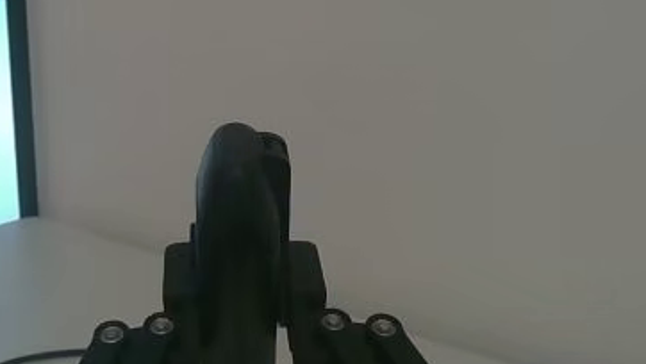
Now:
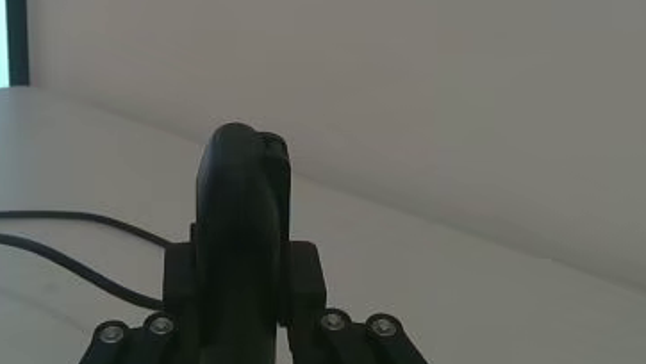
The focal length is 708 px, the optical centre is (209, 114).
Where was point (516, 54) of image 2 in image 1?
[470, 189]
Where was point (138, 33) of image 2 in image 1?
[142, 168]
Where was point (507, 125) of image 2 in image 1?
[468, 247]
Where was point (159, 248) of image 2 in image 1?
out of view
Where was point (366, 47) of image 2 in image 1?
[345, 182]
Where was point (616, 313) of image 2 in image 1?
out of view
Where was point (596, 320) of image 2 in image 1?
out of view
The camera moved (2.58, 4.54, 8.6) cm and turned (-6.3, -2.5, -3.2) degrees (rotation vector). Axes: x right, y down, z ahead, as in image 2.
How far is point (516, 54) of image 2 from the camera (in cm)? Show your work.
In image 1: (470, 189)
Lens distortion: small
Without the rotation = (470, 189) rotated by (6.3, 2.5, 3.2) degrees = (501, 127)
Disparity in y = 127 - 54 = 73 px
Pixels from centre = 127 - 114 = 13 px
Depth = (focal length * move down - pixels from centre * move ahead) / disparity = (708 * 4.54 - 13 * 8.6) / 73 = (3214.32 - 111.8) / 73 = 3102.52 / 73 = 42.5 cm
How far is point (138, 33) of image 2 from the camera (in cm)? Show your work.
In image 1: (142, 168)
Lens distortion: small
Without the rotation = (142, 168) rotated by (6.3, 2.5, 3.2) degrees = (172, 87)
Disparity in y = 87 - 33 = 54 px
Pixels from centre = 87 - 114 = -27 px
Depth = (focal length * move down - pixels from centre * move ahead) / disparity = (708 * 4.54 - (-27) * 8.6) / 54 = (3214.32 - (-232.2)) / 54 = 3446.52 / 54 = 63.8 cm
